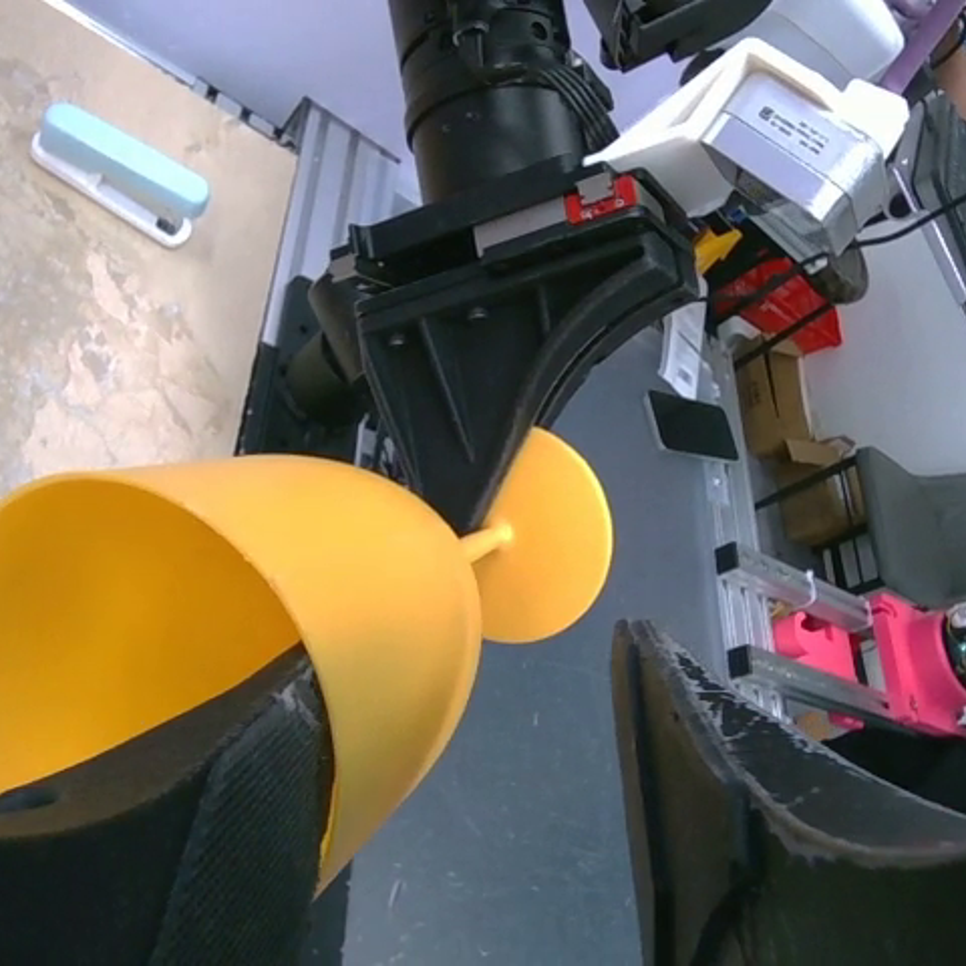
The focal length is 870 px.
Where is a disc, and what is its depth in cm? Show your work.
Position in the image: (546, 572)
Edge pixels: (514, 643), (577, 456)
Apparent size = √((577 - 514)² + (643 - 456)²) = 197 px
Real size ≈ 6.5 cm
Distance = focal length × real size / apparent size = 870 × 6.5 / 197 = 28.7 cm
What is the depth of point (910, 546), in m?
2.31
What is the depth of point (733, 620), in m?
0.88
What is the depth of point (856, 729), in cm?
111.1
